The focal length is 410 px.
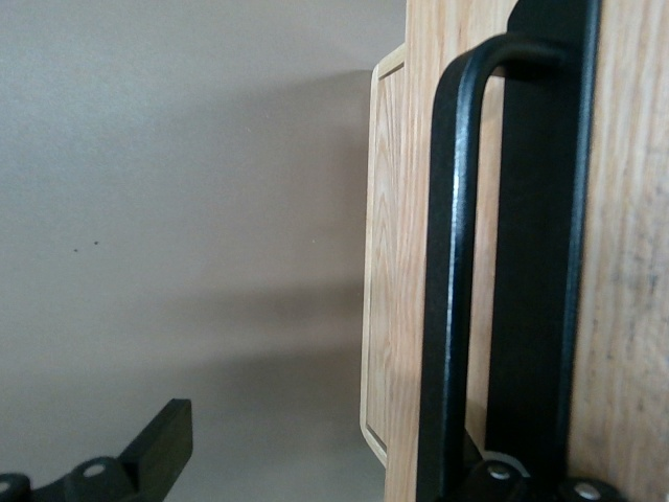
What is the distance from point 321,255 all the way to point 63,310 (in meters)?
0.198

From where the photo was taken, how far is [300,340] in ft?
1.170

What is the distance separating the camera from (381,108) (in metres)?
0.333

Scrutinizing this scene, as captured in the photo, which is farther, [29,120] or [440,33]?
[29,120]

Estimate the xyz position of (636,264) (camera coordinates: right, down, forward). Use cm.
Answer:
(6.7, 0.2, 9.0)

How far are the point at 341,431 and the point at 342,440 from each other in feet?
0.033

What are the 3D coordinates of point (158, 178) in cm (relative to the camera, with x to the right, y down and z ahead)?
(-13.4, -5.8, 30.1)

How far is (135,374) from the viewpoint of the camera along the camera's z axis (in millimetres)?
313

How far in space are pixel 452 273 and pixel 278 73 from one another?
277 millimetres

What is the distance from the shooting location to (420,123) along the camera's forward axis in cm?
17.5

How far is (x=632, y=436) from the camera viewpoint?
0.092m

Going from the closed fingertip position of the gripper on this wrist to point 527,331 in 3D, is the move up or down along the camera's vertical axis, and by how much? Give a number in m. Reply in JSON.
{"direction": "up", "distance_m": 0.031}

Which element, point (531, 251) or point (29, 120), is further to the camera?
point (29, 120)

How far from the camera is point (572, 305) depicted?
103 millimetres

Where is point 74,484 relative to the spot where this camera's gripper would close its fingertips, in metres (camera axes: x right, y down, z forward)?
(-0.050, 0.002, -0.068)

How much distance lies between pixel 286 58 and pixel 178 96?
3.54 inches

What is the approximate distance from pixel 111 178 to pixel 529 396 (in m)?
0.296

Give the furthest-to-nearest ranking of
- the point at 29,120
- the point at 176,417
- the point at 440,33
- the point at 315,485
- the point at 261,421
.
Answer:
the point at 315,485
the point at 261,421
the point at 29,120
the point at 440,33
the point at 176,417

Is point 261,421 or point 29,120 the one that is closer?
point 29,120

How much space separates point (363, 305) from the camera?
1.226 feet

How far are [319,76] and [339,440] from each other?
32.7 centimetres

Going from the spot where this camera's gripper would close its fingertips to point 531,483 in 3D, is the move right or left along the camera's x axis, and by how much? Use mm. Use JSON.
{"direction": "right", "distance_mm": 61}

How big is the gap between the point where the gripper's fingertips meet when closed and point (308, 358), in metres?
0.202

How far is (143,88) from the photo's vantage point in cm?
29.0

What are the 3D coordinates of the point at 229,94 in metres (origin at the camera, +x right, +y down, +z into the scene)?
(-0.083, -0.124, 0.310)

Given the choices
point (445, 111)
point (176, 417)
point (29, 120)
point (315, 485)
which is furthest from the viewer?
point (315, 485)

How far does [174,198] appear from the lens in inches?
12.06
